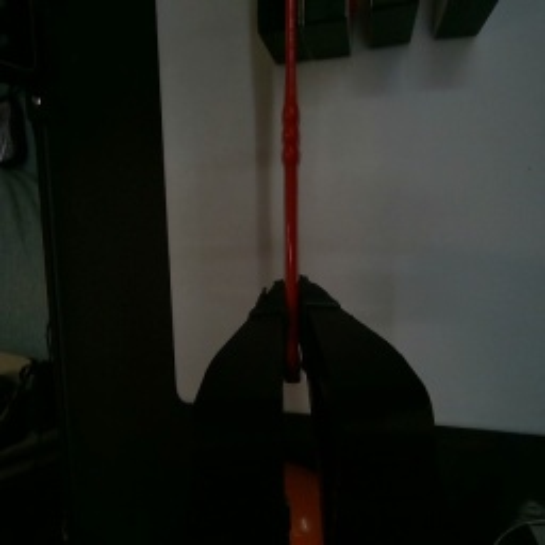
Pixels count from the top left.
[request] How far away from the viewer does point (311, 43) sit?
(a) 56.1 cm
(b) 17.0 cm
(c) 30.9 cm
(d) 9.3 cm
[reply] (b)
[request] From where the camera stands, is point (433, 262) or point (147, 201) closer?
(a) point (433, 262)
(b) point (147, 201)
[reply] (a)
[request] Estimate the camera's range to point (84, 35).
(a) 22.4 cm
(b) 4.9 cm
(c) 10.5 cm
(d) 47.8 cm
[reply] (a)
[request] depth of point (467, 162)
(a) 53.9 cm
(b) 9.7 cm
(c) 30.4 cm
(d) 17.1 cm
[reply] (d)
[request] depth of point (365, 254)
(a) 35.2 cm
(b) 18.9 cm
[reply] (b)
[request] Point (433, 262) to point (467, 162), how far?
(a) 2.5 cm
(b) 4.2 cm
[reply] (b)
[request] What distance separates point (98, 488) from the camera?
(a) 25.7 cm
(b) 3.6 cm
(c) 7.0 cm
(d) 13.4 cm
[reply] (a)
